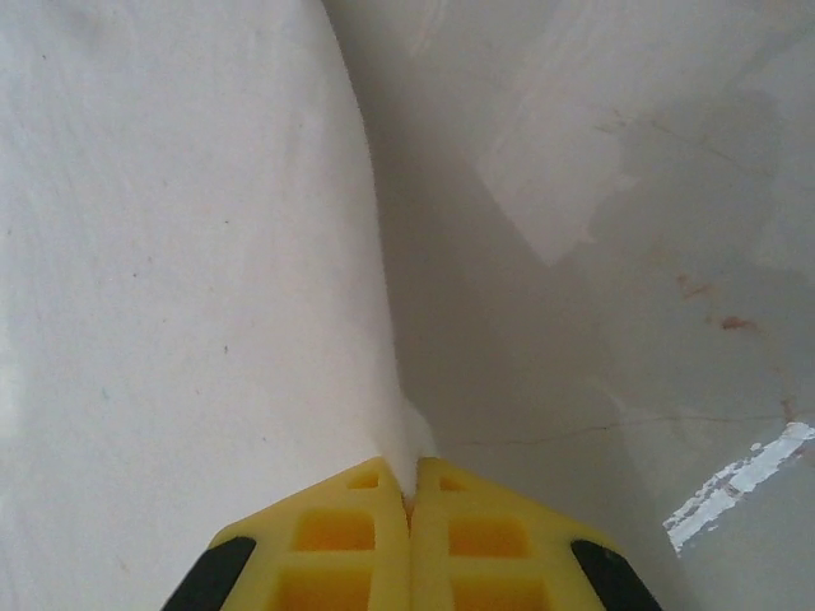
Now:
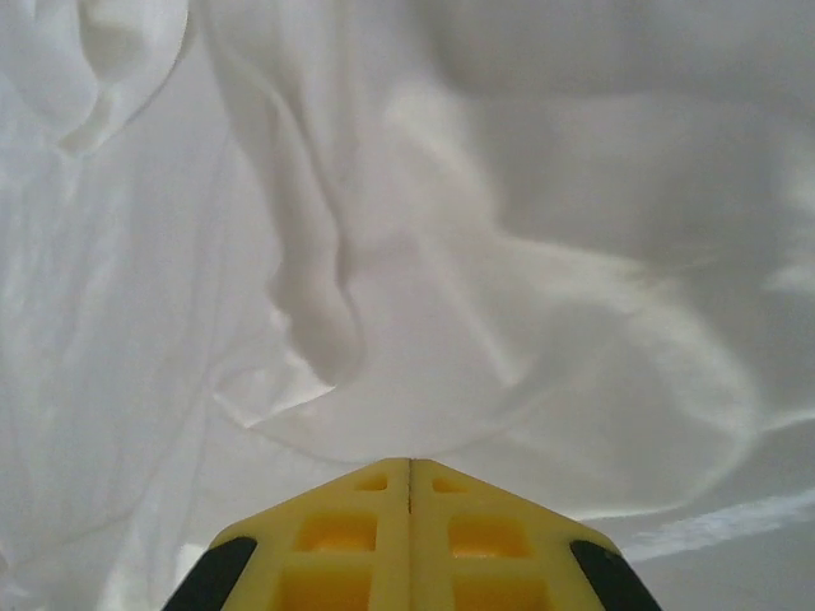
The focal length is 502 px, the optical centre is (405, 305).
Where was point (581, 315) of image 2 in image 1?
[154, 287]
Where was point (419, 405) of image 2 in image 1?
[120, 409]
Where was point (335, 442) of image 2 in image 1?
[98, 469]
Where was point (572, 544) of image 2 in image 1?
on the gripper
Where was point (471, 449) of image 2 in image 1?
[157, 430]
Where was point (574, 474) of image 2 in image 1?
[209, 416]
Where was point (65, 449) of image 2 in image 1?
out of view
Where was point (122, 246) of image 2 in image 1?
out of view
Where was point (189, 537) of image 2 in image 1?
out of view
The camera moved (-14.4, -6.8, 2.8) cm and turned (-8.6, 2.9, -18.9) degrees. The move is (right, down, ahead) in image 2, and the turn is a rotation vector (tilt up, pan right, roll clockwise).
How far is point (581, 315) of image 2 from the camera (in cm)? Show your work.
In image 1: (154, 287)
Lens distortion: small
Corrected for the turn = (154, 287) rotated by (8.6, -2.9, 18.9) degrees = (147, 120)
Disparity in x = 147 − 581 = -434 px
Pixels from centre = 147 − 405 = -258 px
Depth = (focal length × move right − pixels from centre × move ahead) / disparity = (502 × (-14.4) − (-258) × 2.8) / (-434) = (-7228.8 − (-722.4)) / (-434) = -6506.4 / (-434) = 15.0 cm
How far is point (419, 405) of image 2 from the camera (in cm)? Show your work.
In image 1: (120, 409)
Lens distortion: small
Corrected for the turn = (120, 409) rotated by (8.6, -2.9, 18.9) degrees = (81, 232)
Disparity in x = 81 − 419 = -338 px
Pixels from centre = 81 − 405 = -324 px
Depth = (focal length × move right − pixels from centre × move ahead) / disparity = (502 × (-14.4) − (-324) × 2.8) / (-338) = (-7228.8 − (-907.2)) / (-338) = -6321.6 / (-338) = 18.7 cm
